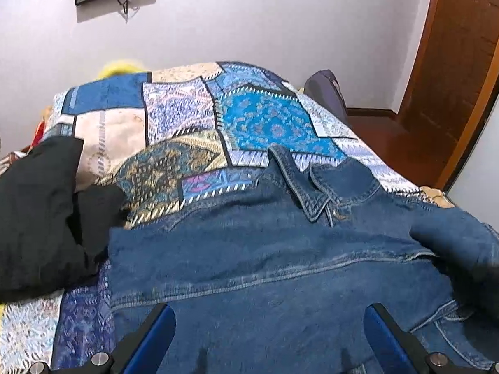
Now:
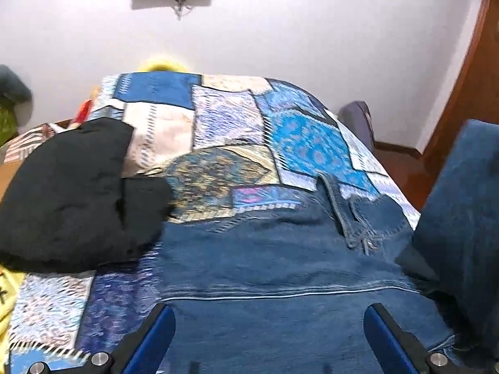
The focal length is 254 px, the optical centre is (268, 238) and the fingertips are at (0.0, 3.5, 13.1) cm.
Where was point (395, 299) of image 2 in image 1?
[369, 274]
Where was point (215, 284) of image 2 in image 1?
[159, 286]
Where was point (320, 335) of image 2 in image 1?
[273, 329]
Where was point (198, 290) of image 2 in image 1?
[143, 294]
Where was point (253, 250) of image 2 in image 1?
[201, 242]
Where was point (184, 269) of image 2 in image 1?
[131, 274]
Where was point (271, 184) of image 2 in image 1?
[220, 168]
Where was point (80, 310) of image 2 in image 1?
[53, 331]
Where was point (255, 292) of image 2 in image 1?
[201, 289]
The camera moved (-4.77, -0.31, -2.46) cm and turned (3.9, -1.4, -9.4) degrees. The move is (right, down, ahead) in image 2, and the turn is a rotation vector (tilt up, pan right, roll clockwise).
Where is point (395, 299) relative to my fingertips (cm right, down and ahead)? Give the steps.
Same point in image 1: (369, 274)
Lens distortion: too large to triangulate
Depth by eye ≈ 26.0 cm
Right of the camera ≈ 14.6 cm
Down from the camera ≈ 7.0 cm
Offset = (right, down, depth) - fingertips = (14.6, 7.0, 26.0) - (0.0, 3.5, 13.1) = (14.6, 3.5, 12.9) cm
Would closing now pinch that exact spot? no
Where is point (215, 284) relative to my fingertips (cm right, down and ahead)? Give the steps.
Same point in image 1: (159, 286)
Lens distortion: too large to triangulate
Depth by eye ≈ 23.2 cm
Right of the camera ≈ -5.1 cm
Down from the camera ≈ 4.3 cm
Offset = (right, down, depth) - fingertips = (-5.1, 4.3, 23.2) - (0.0, 3.5, 13.1) = (-5.1, 0.8, 10.1) cm
Would closing now pinch that exact spot? no
